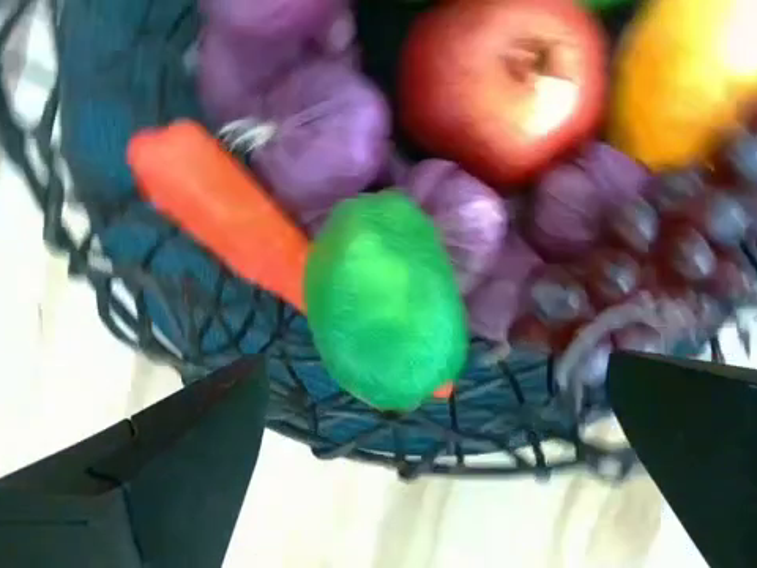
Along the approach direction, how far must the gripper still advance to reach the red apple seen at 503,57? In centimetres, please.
8.3 centimetres.
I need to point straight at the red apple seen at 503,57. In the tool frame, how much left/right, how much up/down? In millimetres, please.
Right by 25 millimetres, up by 66 millimetres.
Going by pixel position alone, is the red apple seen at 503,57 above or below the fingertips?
Above.
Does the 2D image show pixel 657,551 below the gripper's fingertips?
Yes.
